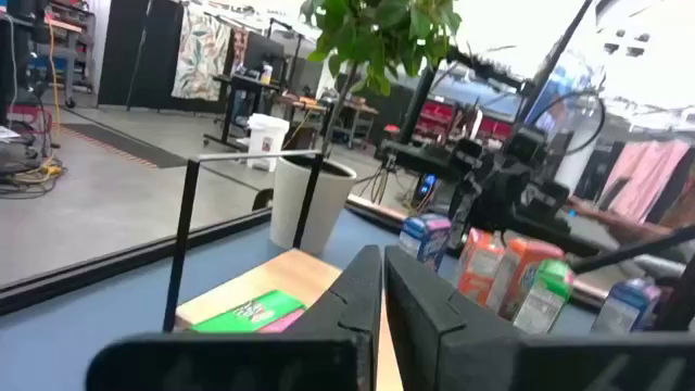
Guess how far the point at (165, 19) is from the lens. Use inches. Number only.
188.0
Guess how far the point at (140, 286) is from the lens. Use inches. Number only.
14.9
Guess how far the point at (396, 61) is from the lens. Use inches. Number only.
17.7
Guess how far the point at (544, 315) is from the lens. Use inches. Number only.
16.0
